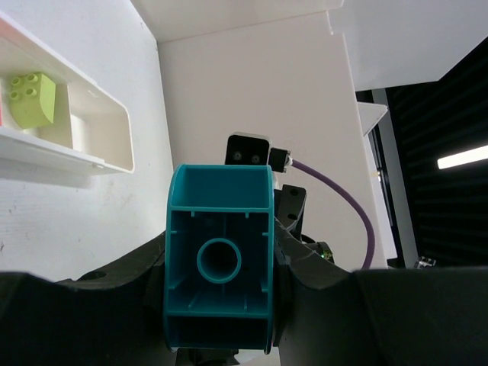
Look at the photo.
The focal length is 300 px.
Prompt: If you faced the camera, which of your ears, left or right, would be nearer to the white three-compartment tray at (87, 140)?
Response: right

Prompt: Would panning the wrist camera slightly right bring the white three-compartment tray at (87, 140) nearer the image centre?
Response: no

